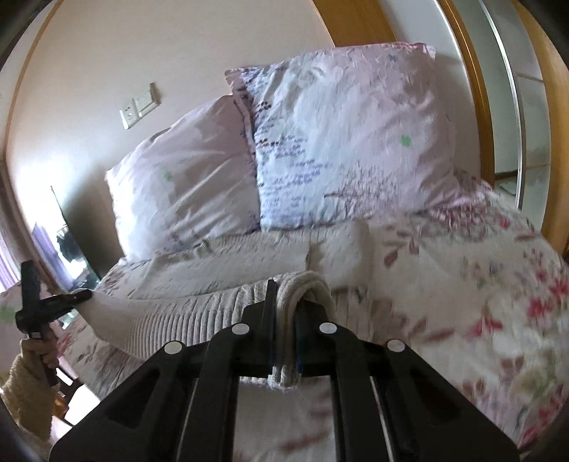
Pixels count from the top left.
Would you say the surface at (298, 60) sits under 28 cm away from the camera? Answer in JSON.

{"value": false}

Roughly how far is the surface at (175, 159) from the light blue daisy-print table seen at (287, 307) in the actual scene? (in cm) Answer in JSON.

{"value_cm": null}

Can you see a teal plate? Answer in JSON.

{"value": false}

